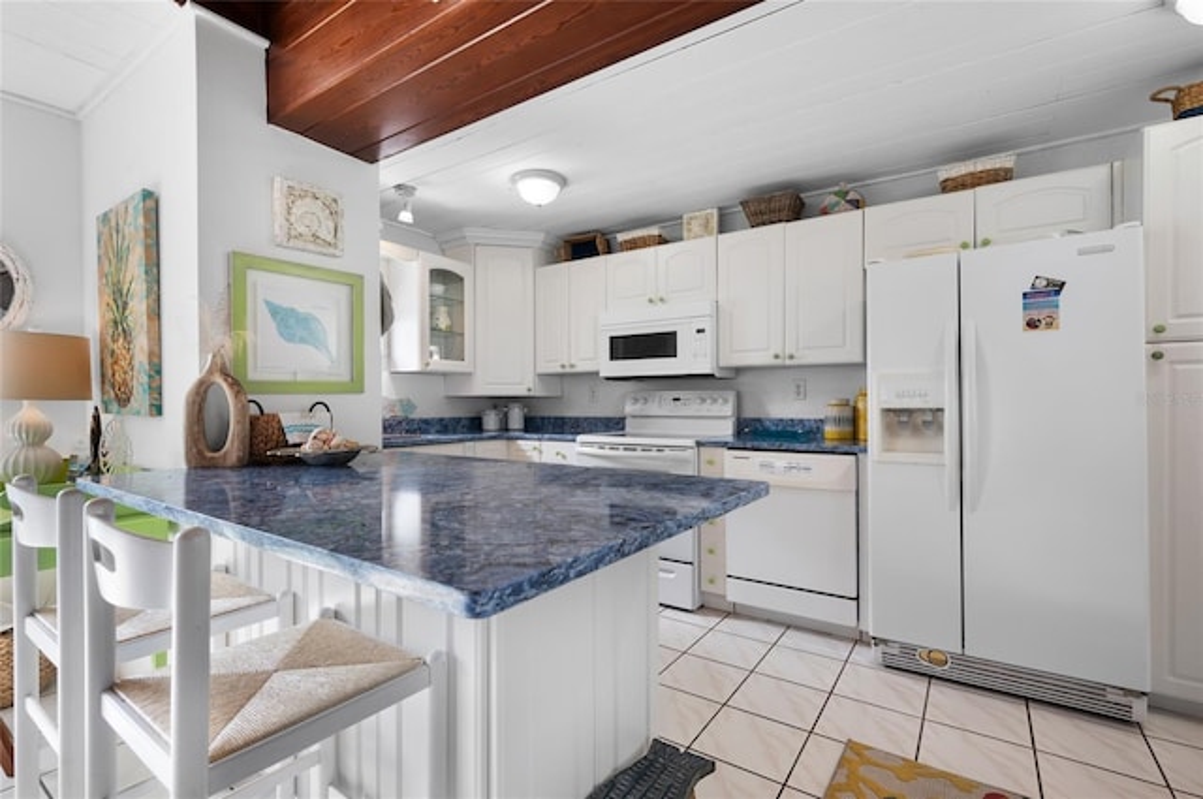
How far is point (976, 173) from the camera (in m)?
2.685
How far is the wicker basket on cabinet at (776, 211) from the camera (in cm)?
323.4
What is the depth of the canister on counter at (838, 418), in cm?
298.0
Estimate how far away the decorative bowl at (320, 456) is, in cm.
162.5
